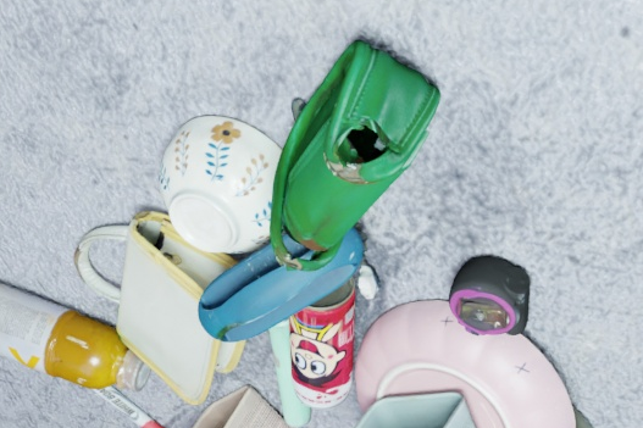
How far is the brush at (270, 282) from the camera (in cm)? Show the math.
Opposite edges: (200, 324), (359, 234)
Physical size across the line of sight: about 13.4 cm
Size in pixels = sqrt((359 - 200)^2 + (324 - 234)^2) = 183 px
Focal length: about 1120 px
Depth = focal length * physical size / size in pixels = 1120 * 13.4 / 183 = 82.0 cm
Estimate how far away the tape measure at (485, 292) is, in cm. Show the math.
Opposite edges: (449, 294), (529, 294)
Physical size across the line of sight: about 5.8 cm
Size in pixels = 529 - 449 = 80 px
Depth = focal length * physical size / size in pixels = 1120 * 5.8 / 80 = 81.2 cm
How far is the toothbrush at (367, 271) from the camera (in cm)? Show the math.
Opposite edges: (301, 97), (374, 299)
Physical size across the line of sight: about 16.0 cm
Size in pixels = sqrt((374 - 301)^2 + (299 - 97)^2) = 215 px
Depth = focal length * physical size / size in pixels = 1120 * 16.0 / 215 = 83.3 cm
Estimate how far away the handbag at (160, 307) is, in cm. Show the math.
Opposite edges: (95, 228), (237, 365)
Physical size across the line of sight: about 17.2 cm
Size in pixels = sqrt((237 - 95)^2 + (365 - 228)^2) = 197 px
Depth = focal length * physical size / size in pixels = 1120 * 17.2 / 197 = 97.8 cm
